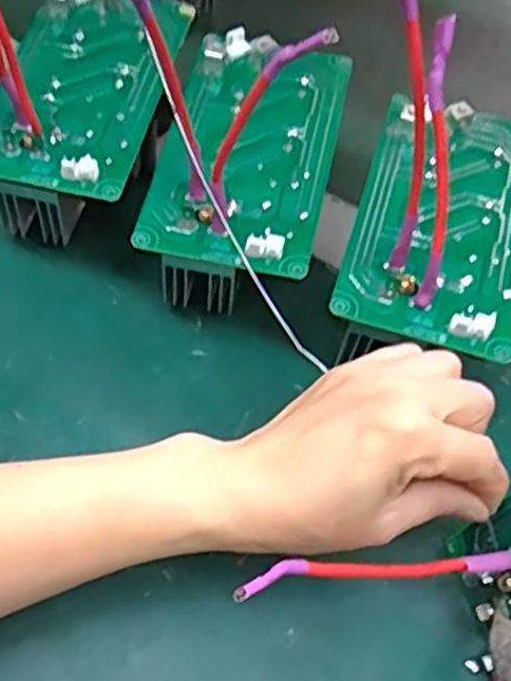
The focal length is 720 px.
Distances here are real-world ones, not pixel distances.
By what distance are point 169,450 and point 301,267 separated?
112mm

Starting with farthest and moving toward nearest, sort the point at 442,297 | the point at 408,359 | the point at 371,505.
the point at 442,297
the point at 408,359
the point at 371,505

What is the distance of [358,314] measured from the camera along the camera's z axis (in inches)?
12.64

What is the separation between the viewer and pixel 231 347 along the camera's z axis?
0.367 metres

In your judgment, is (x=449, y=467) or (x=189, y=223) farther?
(x=189, y=223)

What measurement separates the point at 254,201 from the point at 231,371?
79 mm

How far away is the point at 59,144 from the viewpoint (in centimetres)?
36.6

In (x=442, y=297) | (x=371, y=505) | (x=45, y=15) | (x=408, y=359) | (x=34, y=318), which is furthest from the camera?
(x=45, y=15)

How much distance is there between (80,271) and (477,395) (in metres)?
0.220

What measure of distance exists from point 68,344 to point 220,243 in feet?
0.300

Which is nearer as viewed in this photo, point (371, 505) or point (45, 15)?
point (371, 505)

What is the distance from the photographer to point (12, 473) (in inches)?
9.93

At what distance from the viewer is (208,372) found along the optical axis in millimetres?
360

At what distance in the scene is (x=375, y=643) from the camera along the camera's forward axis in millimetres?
288

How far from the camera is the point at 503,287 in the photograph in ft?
1.116

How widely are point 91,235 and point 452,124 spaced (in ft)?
0.641

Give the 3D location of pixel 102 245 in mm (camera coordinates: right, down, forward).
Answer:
(-85, -50, 410)

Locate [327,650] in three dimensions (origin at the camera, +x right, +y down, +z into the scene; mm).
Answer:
(31, 129, 284)

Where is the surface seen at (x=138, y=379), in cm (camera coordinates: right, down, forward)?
(-5.8, 2.0, 35.5)

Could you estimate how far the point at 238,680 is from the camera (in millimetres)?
268

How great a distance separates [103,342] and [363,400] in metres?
0.160

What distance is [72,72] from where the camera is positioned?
40.1 cm

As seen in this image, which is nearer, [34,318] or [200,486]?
[200,486]
